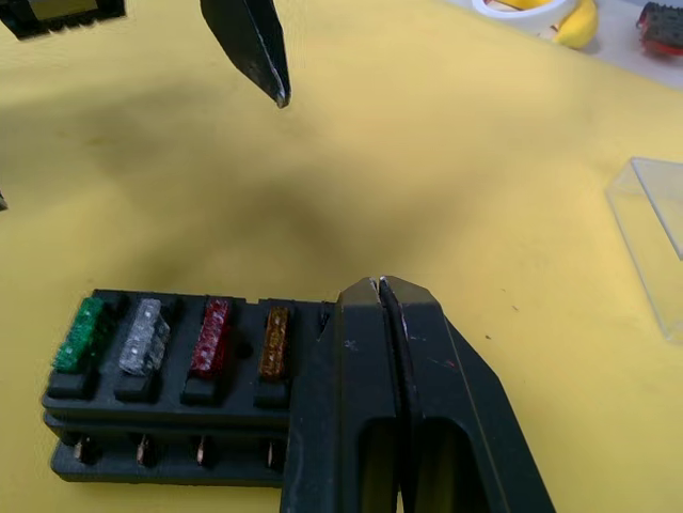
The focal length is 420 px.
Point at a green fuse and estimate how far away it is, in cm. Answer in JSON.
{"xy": [89, 330], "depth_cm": 10.6}
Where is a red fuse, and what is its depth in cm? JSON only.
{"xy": [209, 350], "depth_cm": 10.7}
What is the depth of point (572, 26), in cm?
43.4
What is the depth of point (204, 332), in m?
0.11
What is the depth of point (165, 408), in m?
0.10
